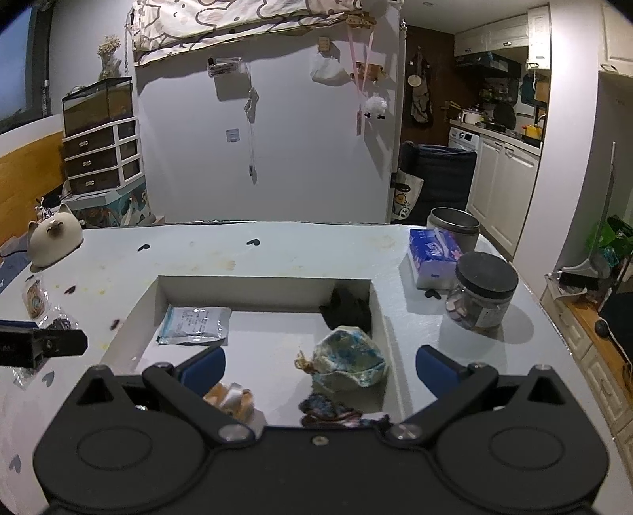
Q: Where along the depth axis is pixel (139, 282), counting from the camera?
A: About 46 centimetres
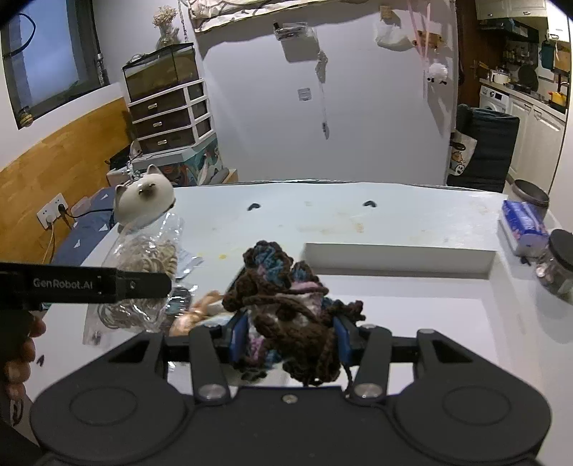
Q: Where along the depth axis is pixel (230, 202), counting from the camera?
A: About 63 centimetres
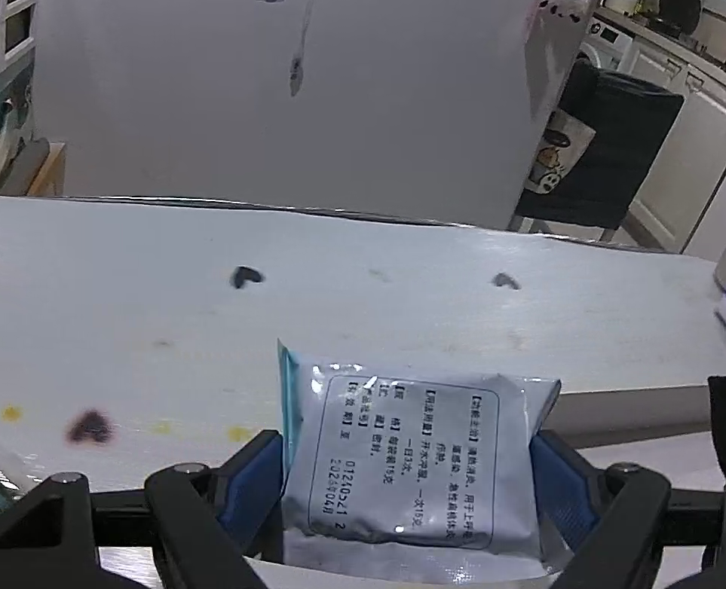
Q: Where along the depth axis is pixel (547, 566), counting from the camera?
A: About 12 centimetres
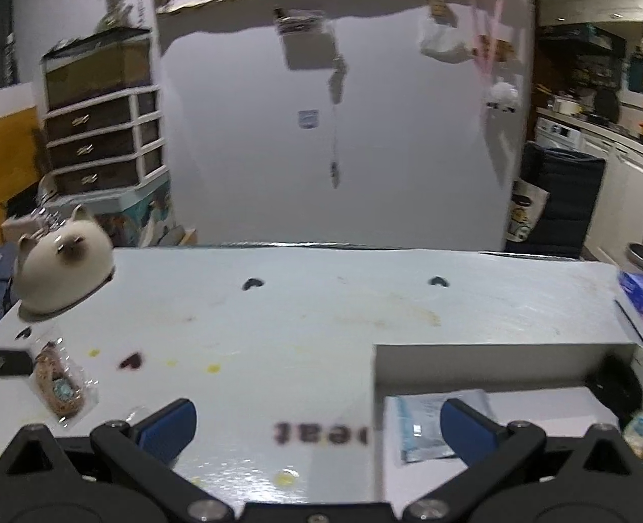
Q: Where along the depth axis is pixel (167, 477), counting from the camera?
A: About 6 centimetres
